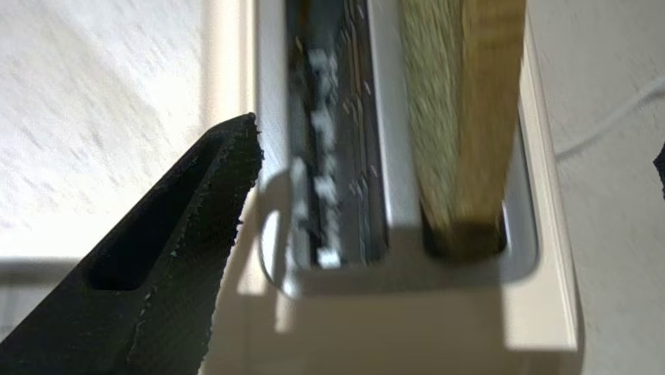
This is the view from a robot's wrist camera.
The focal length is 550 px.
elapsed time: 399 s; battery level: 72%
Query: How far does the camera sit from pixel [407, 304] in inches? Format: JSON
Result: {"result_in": 7.0}
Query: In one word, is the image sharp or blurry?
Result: Blurry
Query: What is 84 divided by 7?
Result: 84 divided by 7 is 12.
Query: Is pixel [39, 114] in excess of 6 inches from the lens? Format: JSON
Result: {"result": true}
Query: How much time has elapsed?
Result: The elapsed time is 399 seconds.
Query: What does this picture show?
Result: A close, blurry view from above of a cream-colored appliance with a metal top and two slots, one holding a tan and brown bread-like slice, with a black gripper finger at the left.
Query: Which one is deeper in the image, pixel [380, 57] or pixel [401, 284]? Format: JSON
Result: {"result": "pixel [380, 57]"}
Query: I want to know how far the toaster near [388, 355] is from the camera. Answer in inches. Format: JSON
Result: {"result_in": 6.8}
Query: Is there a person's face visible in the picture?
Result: No, there isn't.
